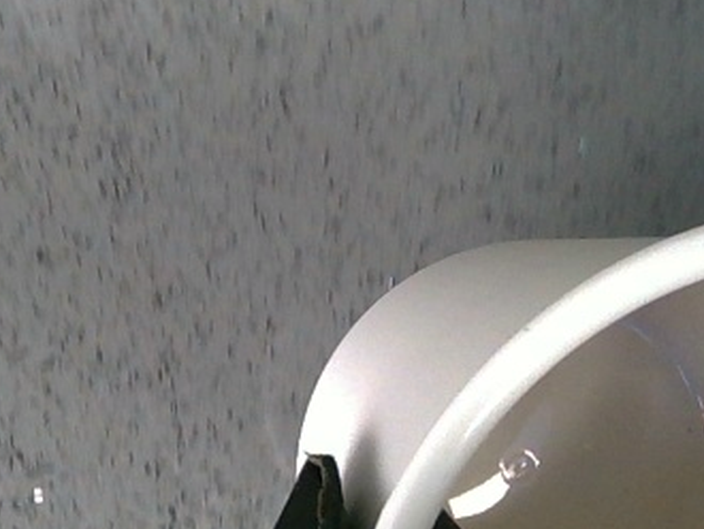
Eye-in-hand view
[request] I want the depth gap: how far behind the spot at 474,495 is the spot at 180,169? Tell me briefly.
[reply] Roughly 5 cm farther from the camera.
